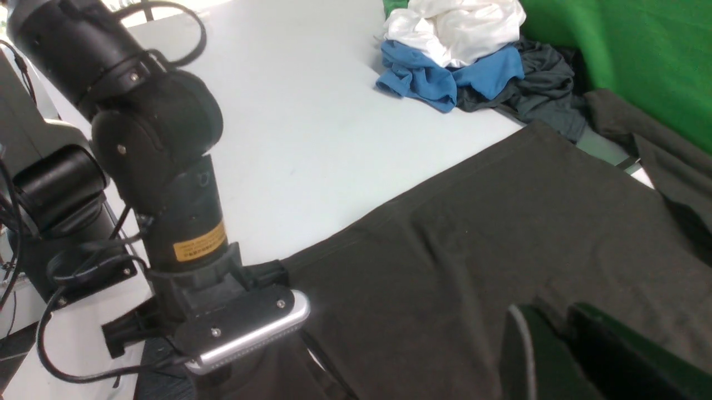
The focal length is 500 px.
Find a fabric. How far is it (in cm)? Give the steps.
Position in the image: (458, 29)
Edge pixels: (385, 33), (519, 33)
Apparent span = 519 - 385 = 134 px
True span ≈ 22.0 cm
Depth = focal length * true span / apparent span = 500 * 22.0 / 134 = 82.1 cm
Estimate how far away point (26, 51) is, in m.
0.324
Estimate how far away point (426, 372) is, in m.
0.492
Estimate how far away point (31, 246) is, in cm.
50.7
